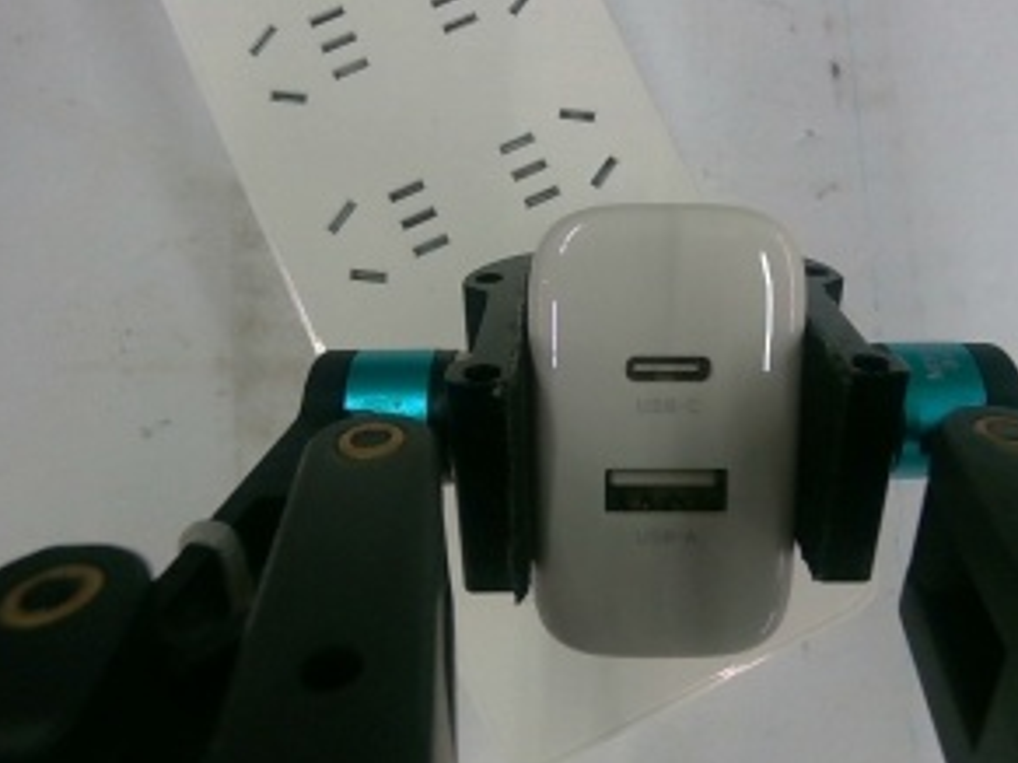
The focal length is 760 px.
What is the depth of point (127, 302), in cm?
18.2
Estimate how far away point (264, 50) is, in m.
0.16
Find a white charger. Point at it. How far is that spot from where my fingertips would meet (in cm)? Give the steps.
Where the fingertips would meet: pixel (643, 404), depth ≈ 11.2 cm
White charger: pixel (662, 281), depth ≈ 9.2 cm
Forward = object depth - fingertip depth = 9.2 - 11.2 = -2.0 cm
Right of the fingertips ≈ 0.1 cm
Down from the fingertips ≈ -1.6 cm
Total distance = sqrt(forward^2 + right^2 + down^2) = sqrt((-2.0)^2 + 0.1^2 + (-1.6)^2) = 2.6 cm
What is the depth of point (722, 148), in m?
0.19
